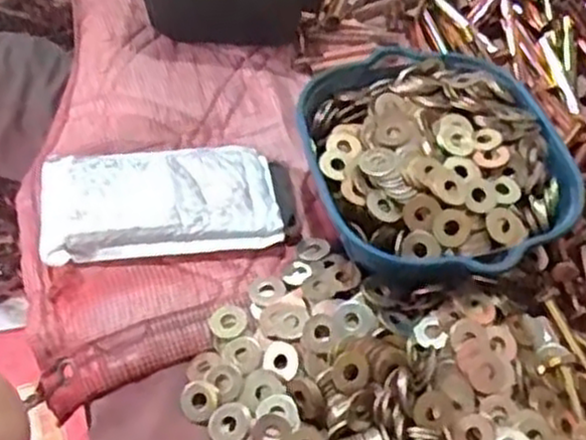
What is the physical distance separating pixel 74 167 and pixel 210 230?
0.11 meters

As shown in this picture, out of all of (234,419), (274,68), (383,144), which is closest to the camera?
(234,419)

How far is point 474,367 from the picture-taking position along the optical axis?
47.0 centimetres

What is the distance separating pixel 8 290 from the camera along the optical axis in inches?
41.03

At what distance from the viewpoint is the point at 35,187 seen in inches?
22.20

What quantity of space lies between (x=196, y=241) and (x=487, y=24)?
1.203 feet

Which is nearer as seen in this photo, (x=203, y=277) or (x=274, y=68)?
(x=203, y=277)

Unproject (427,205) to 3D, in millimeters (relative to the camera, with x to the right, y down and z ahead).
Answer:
(88, -9, 506)

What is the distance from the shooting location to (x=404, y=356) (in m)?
0.48

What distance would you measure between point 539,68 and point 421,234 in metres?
0.30

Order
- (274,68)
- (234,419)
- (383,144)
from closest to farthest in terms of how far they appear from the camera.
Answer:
1. (234,419)
2. (383,144)
3. (274,68)

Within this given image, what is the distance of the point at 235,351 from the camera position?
19.88 inches

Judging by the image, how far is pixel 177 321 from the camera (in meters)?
0.51

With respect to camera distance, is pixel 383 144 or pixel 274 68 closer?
pixel 383 144

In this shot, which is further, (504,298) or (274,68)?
(274,68)

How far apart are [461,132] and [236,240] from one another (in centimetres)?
17.6

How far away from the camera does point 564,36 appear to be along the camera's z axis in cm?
70.8

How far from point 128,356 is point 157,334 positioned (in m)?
0.02

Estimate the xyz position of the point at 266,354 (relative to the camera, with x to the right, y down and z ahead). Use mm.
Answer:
(-17, 86, 498)

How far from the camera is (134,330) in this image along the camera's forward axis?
50.5 cm

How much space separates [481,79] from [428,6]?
0.16m

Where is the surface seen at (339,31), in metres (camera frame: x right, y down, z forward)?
(0.042, -0.170, 0.689)

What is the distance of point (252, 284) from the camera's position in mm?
534
